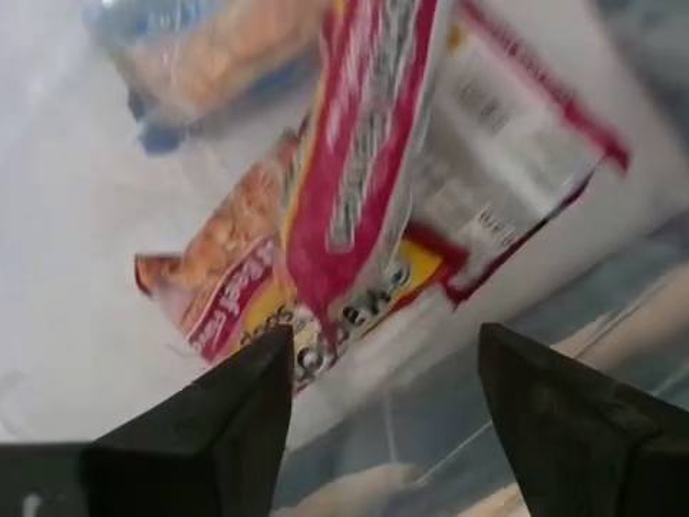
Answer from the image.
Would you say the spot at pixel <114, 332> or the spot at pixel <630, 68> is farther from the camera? The spot at pixel <114, 332>
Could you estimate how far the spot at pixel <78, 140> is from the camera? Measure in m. 0.286 m
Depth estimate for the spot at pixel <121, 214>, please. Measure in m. 0.287 m
